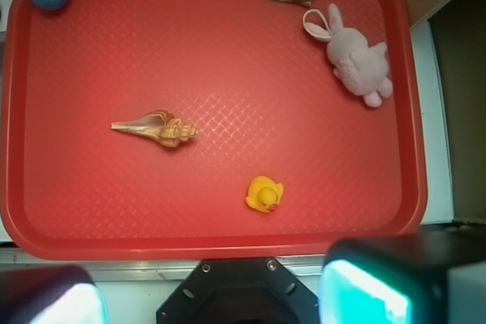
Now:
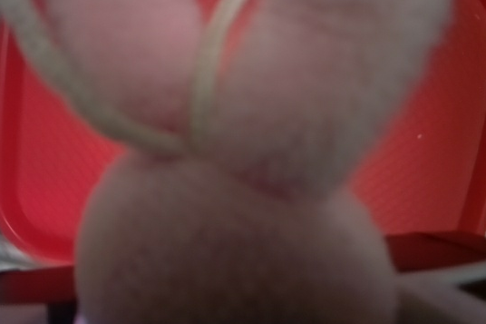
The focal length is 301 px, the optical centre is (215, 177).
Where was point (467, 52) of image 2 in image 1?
[363, 21]
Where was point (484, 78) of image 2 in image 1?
[383, 36]
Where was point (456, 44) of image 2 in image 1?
[353, 18]
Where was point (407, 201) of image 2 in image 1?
[354, 139]
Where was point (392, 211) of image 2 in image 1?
[344, 150]
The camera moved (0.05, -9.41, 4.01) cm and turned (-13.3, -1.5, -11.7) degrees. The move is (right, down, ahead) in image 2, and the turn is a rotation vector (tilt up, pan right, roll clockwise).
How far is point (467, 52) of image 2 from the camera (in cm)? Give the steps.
In image 1: (363, 21)
Lens distortion: too large to triangulate
Depth ≈ 21.8 cm
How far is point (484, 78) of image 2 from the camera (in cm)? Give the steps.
In image 1: (383, 36)
Lens distortion: too large to triangulate
Depth ≈ 22.0 cm
